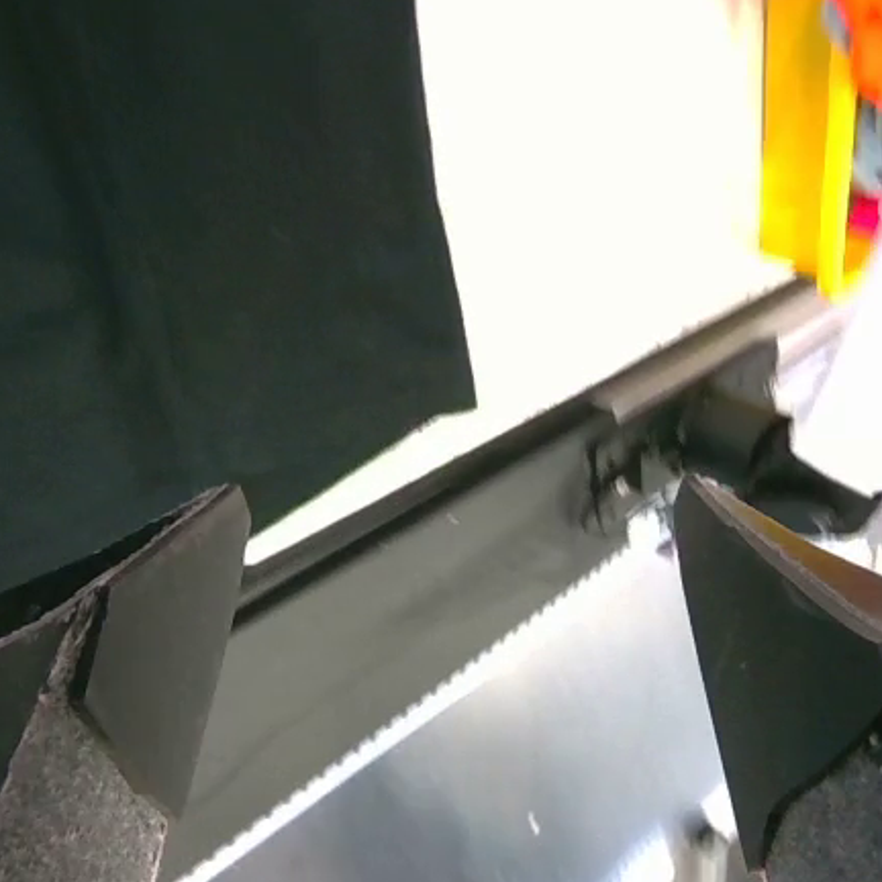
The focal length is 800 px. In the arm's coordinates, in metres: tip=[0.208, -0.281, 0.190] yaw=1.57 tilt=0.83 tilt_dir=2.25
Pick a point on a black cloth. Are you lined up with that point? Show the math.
Black cloth: pixel (129, 270)
Spot straight below the gripper: (114, 304)
Gap right in the image ≈ 0.007 m
Gap up in the image ≈ 0.011 m
Image right, in the arm's axes = (cos(yaw), sin(yaw)) = (cos(1.57), sin(1.57)) = (0.001, 1.000)
Image up, in the arm's axes = (-sin(yaw), cos(yaw)) = (-1.000, 0.001)
Move = gap right * image right + gap up * image up = 0.007 * (0.001, 1.000) + 0.011 * (-1.000, 0.001) = (-0.011, 0.007) m
Target = tip + move = (0.208, -0.281) + (-0.011, 0.007) = (0.197, -0.274) m
Length of the move = sqrt((-0.011)^2 + 0.007^2) = 0.013 m
Lined up (within 0.02 m)? 0.013 < 0.02, so yes
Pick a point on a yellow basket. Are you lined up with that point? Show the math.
Yellow basket: pixel (809, 117)
Spot straight below the gripper: (114, 304)
Gap right in the image ≈ 0.405 m
Gap up in the image ≈ 0.050 m
Image right, in the arm's axes = (cos(yaw), sin(yaw)) = (cos(1.57), sin(1.57)) = (0.001, 1.000)
Image up, in the arm's axes = (-sin(yaw), cos(yaw)) = (-1.000, 0.001)
Move = gap right * image right + gap up * image up = 0.405 * (0.001, 1.000) + 0.050 * (-1.000, 0.001) = (-0.050, 0.405) m
Target = tip + move = (0.208, -0.281) + (-0.050, 0.405) = (0.158, 0.124) m
Length of the move = sqrt((-0.050)^2 + 0.405^2) = 0.408 m
Lined up (within 0.02 m)? 0.408 >= 0.02, so no
